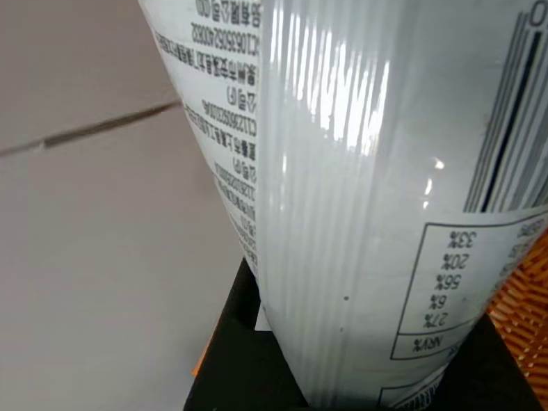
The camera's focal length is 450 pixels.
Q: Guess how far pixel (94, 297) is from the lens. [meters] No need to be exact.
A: 0.37 meters
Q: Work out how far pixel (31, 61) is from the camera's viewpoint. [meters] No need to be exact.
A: 0.24 meters
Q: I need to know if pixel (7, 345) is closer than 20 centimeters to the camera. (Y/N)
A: N
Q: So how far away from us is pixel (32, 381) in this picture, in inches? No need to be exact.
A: 16 inches
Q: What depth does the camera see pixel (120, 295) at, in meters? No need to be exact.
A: 0.39 meters
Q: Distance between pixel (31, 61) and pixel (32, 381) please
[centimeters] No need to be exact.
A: 29 centimeters
